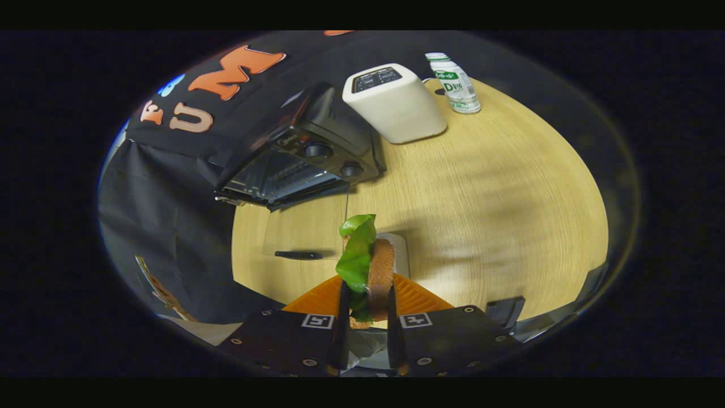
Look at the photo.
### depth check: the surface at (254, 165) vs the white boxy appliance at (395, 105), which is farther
surface at (254, 165)

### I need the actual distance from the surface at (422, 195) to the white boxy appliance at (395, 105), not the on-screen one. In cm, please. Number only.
17.1

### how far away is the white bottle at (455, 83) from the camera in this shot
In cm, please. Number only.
21.8

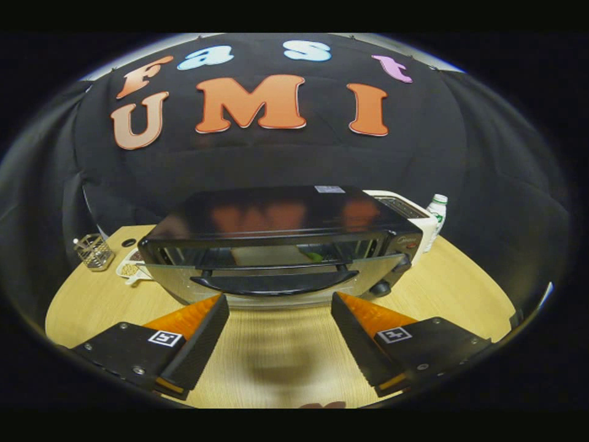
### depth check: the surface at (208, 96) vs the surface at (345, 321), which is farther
surface at (208, 96)

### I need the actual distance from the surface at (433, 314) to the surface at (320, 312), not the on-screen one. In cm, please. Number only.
24.4

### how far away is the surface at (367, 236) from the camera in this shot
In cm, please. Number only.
23.1

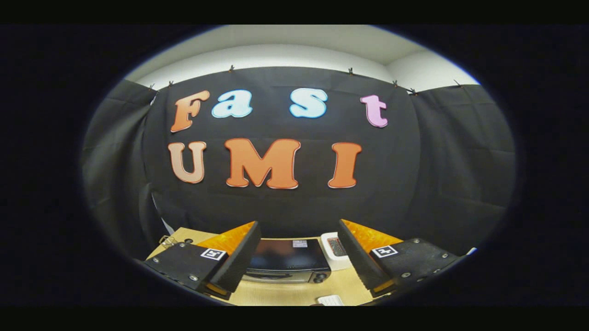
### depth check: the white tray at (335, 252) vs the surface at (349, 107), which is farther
surface at (349, 107)

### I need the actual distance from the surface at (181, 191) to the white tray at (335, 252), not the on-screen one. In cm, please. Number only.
98.8

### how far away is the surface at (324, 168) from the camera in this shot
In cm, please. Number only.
80.2

